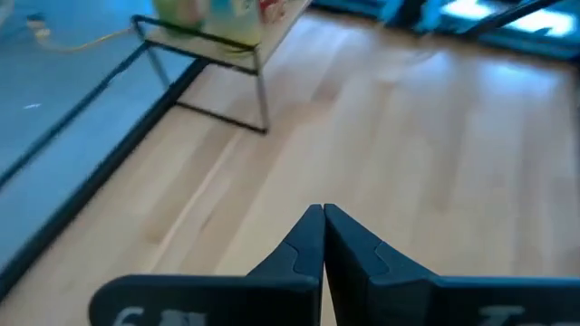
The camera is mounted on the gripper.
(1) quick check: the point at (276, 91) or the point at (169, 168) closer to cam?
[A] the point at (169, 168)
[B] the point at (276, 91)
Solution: A
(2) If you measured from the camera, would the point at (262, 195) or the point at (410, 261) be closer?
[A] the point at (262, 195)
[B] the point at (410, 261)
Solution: B
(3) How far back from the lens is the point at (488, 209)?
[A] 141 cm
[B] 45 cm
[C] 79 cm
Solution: B
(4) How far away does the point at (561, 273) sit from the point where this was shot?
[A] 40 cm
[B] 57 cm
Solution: A
